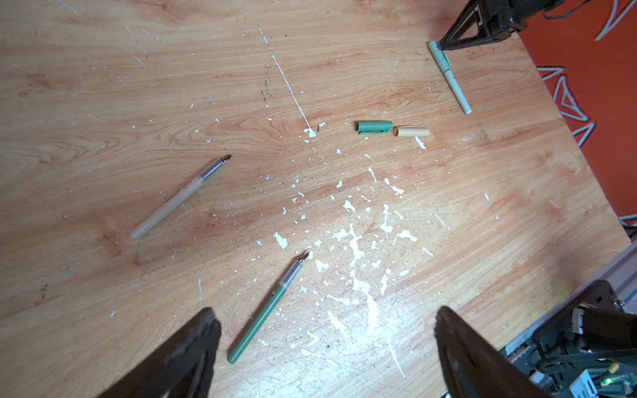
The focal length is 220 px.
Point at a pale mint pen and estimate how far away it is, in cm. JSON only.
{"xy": [457, 90], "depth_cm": 39.6}
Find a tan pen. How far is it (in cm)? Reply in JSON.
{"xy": [179, 198], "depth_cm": 23.9}
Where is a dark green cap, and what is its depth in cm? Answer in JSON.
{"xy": [374, 126], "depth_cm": 32.4}
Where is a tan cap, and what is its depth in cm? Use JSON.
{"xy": [411, 132], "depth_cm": 34.2}
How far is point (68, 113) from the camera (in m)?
0.236
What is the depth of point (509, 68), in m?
0.463
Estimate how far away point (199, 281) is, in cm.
23.2
